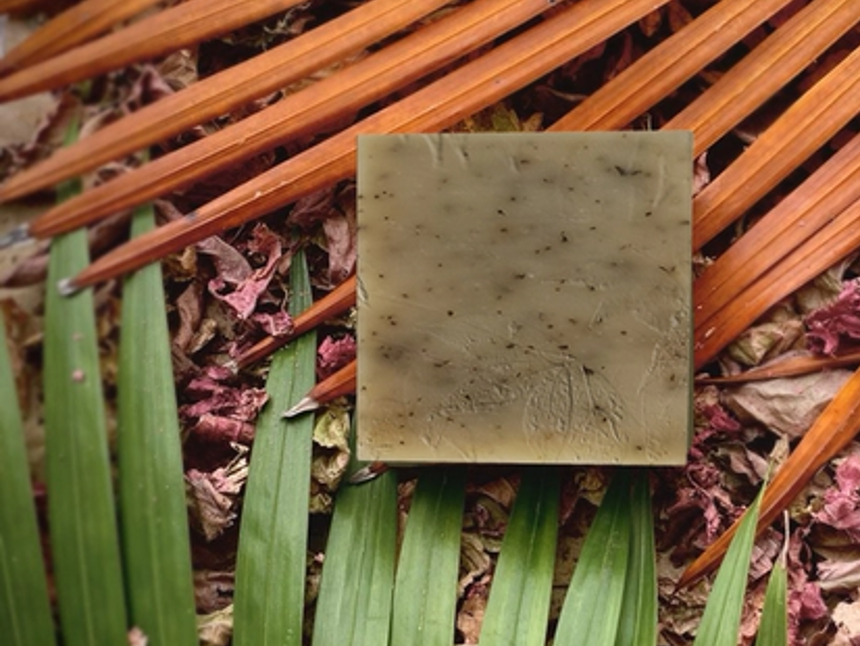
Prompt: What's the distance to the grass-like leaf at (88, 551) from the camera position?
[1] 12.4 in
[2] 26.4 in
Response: 1

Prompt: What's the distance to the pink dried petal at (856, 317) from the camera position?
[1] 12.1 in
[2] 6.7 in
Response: 1

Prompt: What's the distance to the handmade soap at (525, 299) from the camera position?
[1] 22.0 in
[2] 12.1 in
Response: 2

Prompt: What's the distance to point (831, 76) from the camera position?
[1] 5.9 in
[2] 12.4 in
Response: 2

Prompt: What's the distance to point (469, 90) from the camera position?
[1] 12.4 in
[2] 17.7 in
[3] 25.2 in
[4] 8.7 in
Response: 1

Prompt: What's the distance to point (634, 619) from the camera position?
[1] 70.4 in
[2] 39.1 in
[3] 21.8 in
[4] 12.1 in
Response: 4

